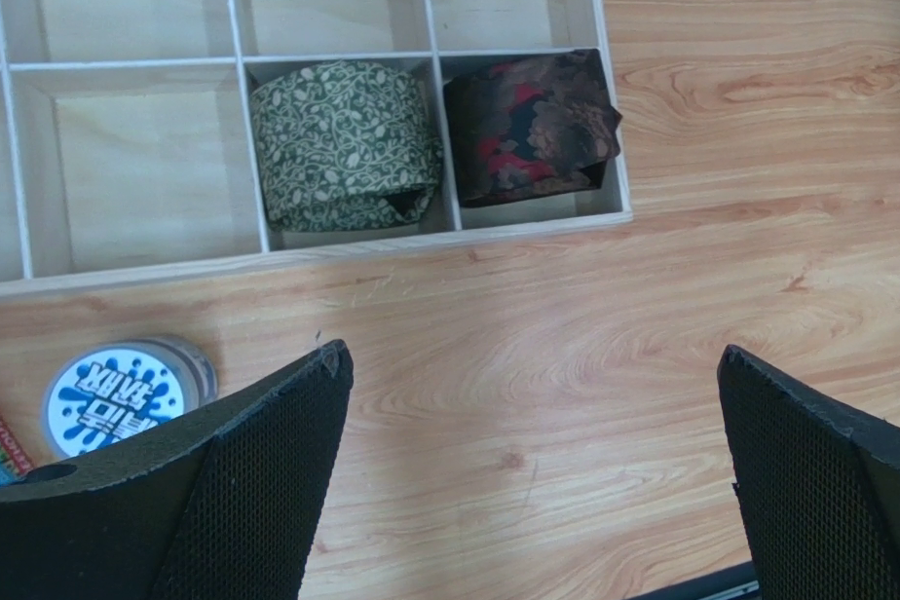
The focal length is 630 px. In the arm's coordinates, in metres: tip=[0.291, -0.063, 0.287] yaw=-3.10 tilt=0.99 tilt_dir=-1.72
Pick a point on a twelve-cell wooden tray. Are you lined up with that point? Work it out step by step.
Twelve-cell wooden tray: pixel (343, 248)
Where the gripper would land if lowered vertically: (415, 337)
Error right in the picture ≈ -0.047 m
Error up in the picture ≈ 0.050 m
Picture right, in the arm's axes = (cos(yaw), sin(yaw)) = (cos(-3.10), sin(-3.10)) = (-0.999, -0.042)
Picture up, in the arm's axes = (-sin(yaw), cos(yaw)) = (0.042, -0.999)
Move = error right × picture right + error up × picture up = -0.047 × (-0.999, -0.042) + 0.050 × (0.042, -0.999) = (0.049, -0.048) m
Goal = tip + move = (0.291, -0.063) + (0.049, -0.048) = (0.340, -0.111) m
Distance to move = √(0.049² + (-0.048)²) = 0.069 m
Lined up (within 0.02 m)? 0.069 ≥ 0.02, so no
